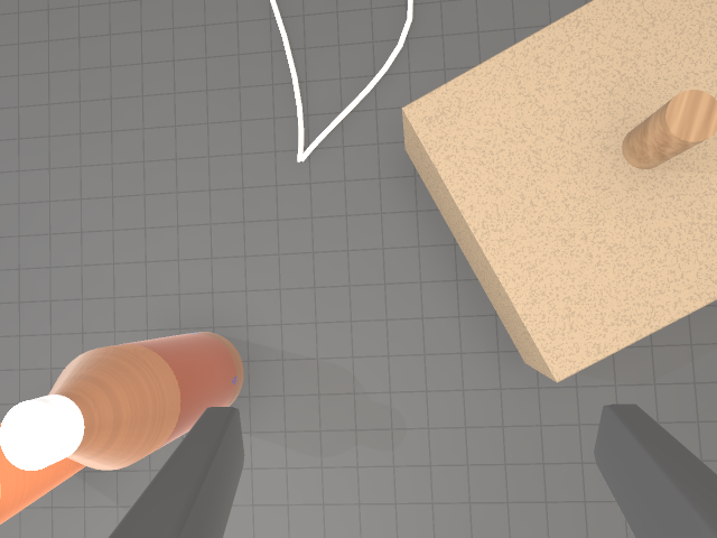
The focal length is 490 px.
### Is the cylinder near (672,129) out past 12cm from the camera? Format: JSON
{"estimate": true}

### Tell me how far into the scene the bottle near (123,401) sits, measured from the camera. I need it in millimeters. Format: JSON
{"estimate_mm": 249}

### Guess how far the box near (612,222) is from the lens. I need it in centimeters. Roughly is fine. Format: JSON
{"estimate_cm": 28}

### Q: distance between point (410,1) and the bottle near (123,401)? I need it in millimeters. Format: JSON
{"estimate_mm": 342}

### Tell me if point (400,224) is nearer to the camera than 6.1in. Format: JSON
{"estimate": false}

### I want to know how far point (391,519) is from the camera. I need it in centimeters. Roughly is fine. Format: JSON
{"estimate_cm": 36}

